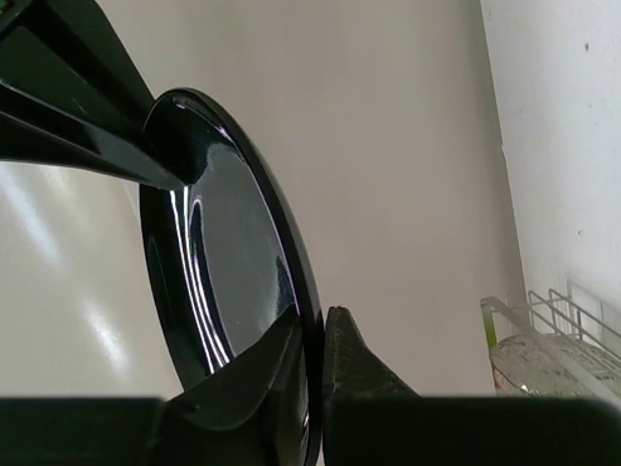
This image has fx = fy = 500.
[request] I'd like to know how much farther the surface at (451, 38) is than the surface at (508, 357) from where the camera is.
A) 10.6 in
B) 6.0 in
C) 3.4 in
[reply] B) 6.0 in
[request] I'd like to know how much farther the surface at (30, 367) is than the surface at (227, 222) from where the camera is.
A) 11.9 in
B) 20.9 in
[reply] B) 20.9 in
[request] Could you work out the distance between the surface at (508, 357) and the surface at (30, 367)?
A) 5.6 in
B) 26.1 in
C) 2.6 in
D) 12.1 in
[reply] B) 26.1 in
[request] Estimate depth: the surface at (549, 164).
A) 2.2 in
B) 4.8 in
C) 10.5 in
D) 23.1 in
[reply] D) 23.1 in
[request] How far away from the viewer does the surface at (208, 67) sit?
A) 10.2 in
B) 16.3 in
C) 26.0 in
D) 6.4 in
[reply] C) 26.0 in
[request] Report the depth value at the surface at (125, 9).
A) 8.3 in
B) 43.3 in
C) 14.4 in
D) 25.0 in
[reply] D) 25.0 in
